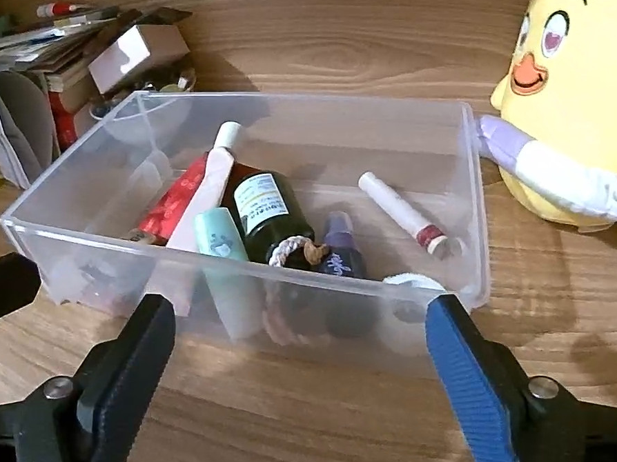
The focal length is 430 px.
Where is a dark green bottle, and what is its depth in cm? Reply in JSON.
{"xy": [268, 214], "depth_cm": 23.9}
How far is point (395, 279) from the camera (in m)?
0.214
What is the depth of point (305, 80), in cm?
39.9
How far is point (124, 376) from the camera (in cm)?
7.5
